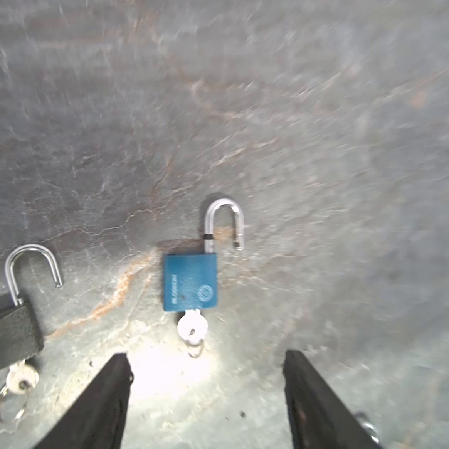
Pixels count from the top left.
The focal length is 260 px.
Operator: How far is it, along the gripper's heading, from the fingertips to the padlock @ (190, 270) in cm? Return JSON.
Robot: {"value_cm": 8.0}
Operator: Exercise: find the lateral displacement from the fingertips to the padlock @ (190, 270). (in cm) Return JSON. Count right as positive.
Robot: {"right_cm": -0.5}
